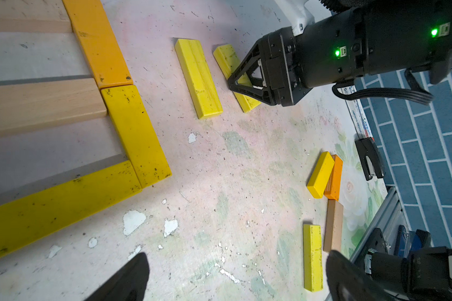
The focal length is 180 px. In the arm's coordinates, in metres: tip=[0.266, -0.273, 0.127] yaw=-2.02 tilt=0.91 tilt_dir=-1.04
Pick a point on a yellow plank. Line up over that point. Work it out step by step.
Yellow plank: pixel (25, 219)
Spot straight below the gripper: (172, 227)
Error right in the image ≈ -0.103 m
Error up in the image ≈ 0.015 m
Image right, in the arm's axes = (cos(yaw), sin(yaw)) = (cos(-2.02), sin(-2.02)) = (-0.434, -0.901)
Image up, in the arm's axes = (-sin(yaw), cos(yaw)) = (0.901, -0.434)
Move = error right * image right + error up * image up = -0.103 * (-0.434, -0.901) + 0.015 * (0.901, -0.434) = (0.058, 0.086) m
Goal = tip + move = (0.266, -0.273) + (0.058, 0.086) = (0.324, -0.187) m
Distance to move = sqrt(0.058^2 + 0.086^2) = 0.104 m
Lined up before moving (within 0.02 m)? 0.104 >= 0.02, so no
